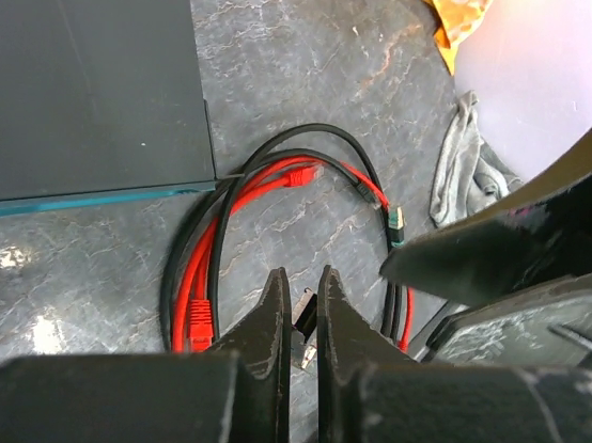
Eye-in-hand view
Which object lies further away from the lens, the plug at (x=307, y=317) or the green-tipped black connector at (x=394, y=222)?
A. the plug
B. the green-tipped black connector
B.
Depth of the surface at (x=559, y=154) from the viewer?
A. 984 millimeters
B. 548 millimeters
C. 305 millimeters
B.
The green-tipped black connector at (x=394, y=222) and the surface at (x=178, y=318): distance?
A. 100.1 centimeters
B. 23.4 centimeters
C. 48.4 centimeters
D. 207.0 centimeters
B.
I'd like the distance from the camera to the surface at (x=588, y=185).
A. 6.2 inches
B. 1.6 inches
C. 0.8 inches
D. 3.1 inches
A.
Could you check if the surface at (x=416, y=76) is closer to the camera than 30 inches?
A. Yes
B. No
A.
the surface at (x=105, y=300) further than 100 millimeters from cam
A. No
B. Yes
B.
